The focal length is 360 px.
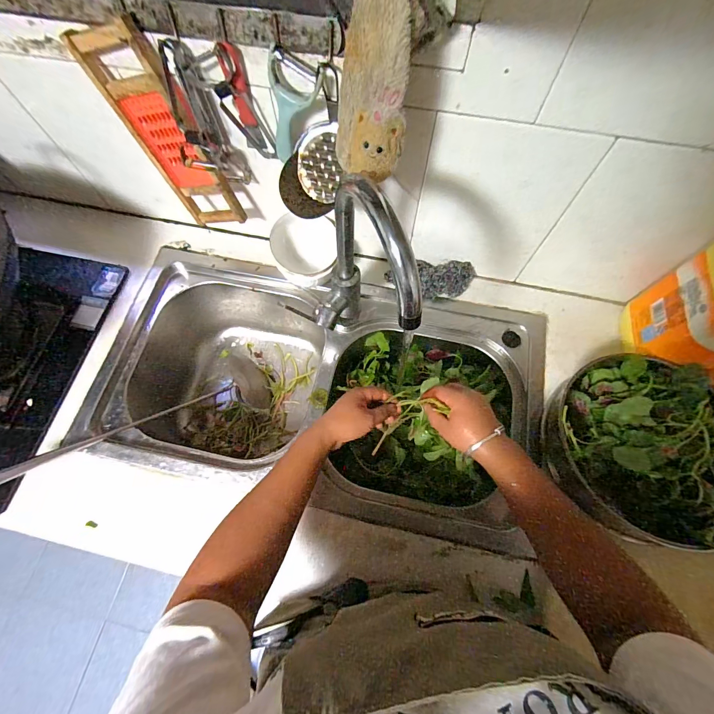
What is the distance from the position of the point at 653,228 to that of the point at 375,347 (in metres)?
0.445

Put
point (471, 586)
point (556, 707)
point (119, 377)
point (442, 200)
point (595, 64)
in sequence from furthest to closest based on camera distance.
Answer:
1. point (119, 377)
2. point (442, 200)
3. point (471, 586)
4. point (595, 64)
5. point (556, 707)

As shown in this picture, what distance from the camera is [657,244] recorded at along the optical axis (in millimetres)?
512

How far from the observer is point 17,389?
22.74 inches

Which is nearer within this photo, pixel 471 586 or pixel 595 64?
pixel 595 64

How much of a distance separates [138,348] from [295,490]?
0.425 m

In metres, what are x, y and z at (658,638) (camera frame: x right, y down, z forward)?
(0.231, 0.215, 0.272)

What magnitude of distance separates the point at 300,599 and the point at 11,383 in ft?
1.862

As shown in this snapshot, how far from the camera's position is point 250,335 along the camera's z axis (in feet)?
2.651

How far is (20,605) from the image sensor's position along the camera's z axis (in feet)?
3.691

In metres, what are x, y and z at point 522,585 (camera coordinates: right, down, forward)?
(0.221, 0.305, 0.474)

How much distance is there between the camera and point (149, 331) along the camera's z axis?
0.638 m

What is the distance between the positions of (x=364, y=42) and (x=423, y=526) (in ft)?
1.840

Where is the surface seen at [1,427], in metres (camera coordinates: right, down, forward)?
(-0.571, 0.113, 0.570)

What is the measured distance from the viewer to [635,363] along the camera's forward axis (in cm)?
50.1

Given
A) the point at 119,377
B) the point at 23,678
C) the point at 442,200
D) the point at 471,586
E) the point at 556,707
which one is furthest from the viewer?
the point at 23,678

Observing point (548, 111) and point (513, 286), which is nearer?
point (548, 111)

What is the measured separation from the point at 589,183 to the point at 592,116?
85mm

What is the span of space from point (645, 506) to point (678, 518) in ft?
0.108

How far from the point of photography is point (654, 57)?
0.336 meters

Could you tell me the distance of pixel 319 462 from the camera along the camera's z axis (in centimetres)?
42.2

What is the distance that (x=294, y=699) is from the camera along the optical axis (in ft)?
0.625

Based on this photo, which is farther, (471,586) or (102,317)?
(102,317)
